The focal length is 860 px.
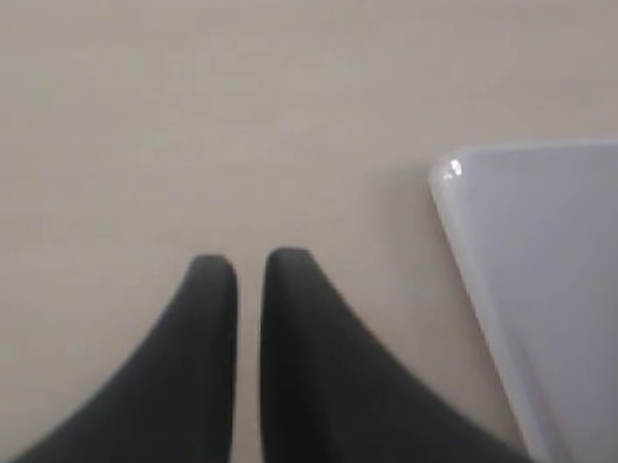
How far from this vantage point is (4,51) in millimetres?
560

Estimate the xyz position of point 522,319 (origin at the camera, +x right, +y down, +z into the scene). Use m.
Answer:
(0.087, 0.035, 0.372)

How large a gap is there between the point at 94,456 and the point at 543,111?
462mm

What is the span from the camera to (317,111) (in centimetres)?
49.9

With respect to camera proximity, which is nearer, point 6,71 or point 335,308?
point 335,308

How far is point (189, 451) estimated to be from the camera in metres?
0.070

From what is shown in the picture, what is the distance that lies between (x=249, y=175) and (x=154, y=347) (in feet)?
1.195

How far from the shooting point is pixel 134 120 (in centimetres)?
49.4

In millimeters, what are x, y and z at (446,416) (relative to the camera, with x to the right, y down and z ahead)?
(12, 16, 80)

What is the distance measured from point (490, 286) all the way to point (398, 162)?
0.098 metres

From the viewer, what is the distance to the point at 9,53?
1.829ft

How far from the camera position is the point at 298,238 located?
0.412 meters

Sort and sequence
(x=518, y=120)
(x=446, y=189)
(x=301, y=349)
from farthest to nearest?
(x=518, y=120)
(x=446, y=189)
(x=301, y=349)

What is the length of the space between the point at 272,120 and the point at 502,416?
22.3 centimetres

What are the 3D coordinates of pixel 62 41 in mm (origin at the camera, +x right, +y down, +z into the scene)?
(-168, -129, 570)

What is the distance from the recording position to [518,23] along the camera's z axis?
0.583 metres

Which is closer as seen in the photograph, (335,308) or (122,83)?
(335,308)

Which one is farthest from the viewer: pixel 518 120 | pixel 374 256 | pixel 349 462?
pixel 518 120

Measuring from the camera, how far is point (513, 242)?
1.340 feet

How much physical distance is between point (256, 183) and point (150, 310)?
0.326 ft

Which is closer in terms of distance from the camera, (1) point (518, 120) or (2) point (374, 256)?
(2) point (374, 256)

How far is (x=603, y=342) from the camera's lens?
14.28 inches
